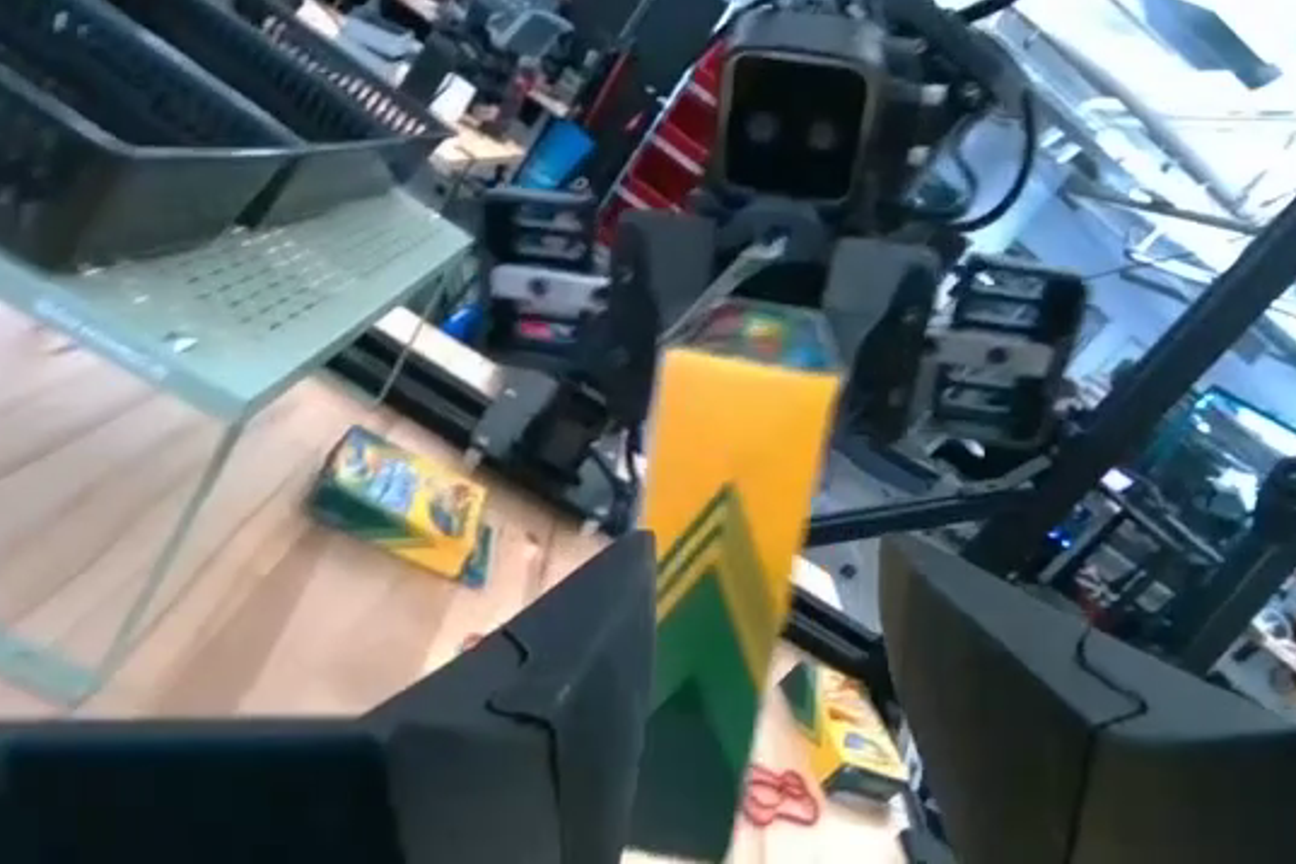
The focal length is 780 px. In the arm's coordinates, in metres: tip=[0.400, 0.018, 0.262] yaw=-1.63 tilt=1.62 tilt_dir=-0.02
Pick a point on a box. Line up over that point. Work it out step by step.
Box: at (739, 515)
Spot straight below the gripper: below the picture
Offset right in the picture ~ -0.004 m
Offset up in the picture ~ 0.018 m
Picture right, in the arm's axes = (cos(yaw), sin(yaw)) = (cos(-1.63), sin(-1.63)) = (-0.059, -0.998)
Picture up, in the arm's axes = (-sin(yaw), cos(yaw)) = (0.998, -0.059)
Move = offset right * picture right + offset up * picture up = -0.004 * (-0.059, -0.998) + 0.018 * (0.998, -0.059) = (0.018, 0.003) m
Target = tip + move = (0.400, 0.018) + (0.018, 0.003) = (0.418, 0.021) m
Distance to move = sqrt(0.018**2 + 0.003**2) = 0.018 m
Lined up before moving (within 0.02 m)? 0.018 < 0.02, so yes
